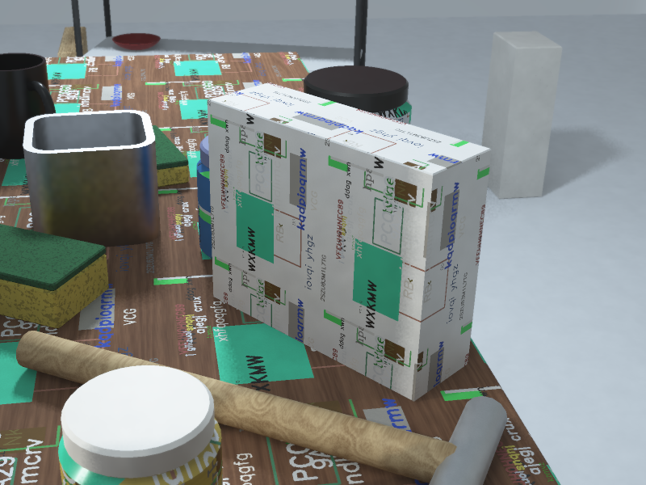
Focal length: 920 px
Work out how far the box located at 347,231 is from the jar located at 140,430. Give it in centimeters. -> approximately 22.7cm
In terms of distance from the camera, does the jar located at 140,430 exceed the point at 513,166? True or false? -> false
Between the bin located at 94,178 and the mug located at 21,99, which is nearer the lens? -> the bin
